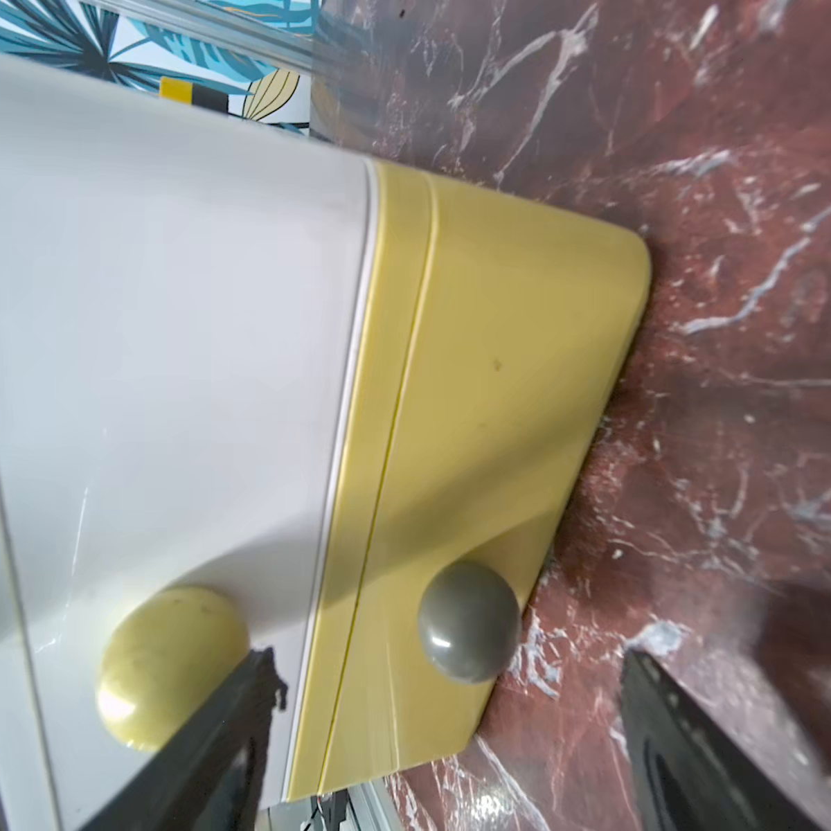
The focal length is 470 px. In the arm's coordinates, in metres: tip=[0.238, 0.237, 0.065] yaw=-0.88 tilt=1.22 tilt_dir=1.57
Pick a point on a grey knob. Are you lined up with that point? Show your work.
Grey knob: at (469, 621)
Where the gripper would land if it went straight down: (648, 642)
Gap right in the image ≈ -0.020 m
Gap up in the image ≈ 0.005 m
Image right, in the arm's axes = (cos(yaw), sin(yaw)) = (cos(-0.88), sin(-0.88)) = (0.637, -0.771)
Image up, in the arm's axes = (-sin(yaw), cos(yaw)) = (0.771, 0.637)
Move = gap right * image right + gap up * image up = -0.020 * (0.637, -0.771) + 0.005 * (0.771, 0.637) = (-0.009, 0.019) m
Target = tip + move = (0.238, 0.237) + (-0.009, 0.019) = (0.229, 0.256) m
Length of the move = sqrt((-0.009)^2 + 0.019^2) = 0.021 m
Lined up (within 0.02 m)? 0.021 >= 0.02, so no
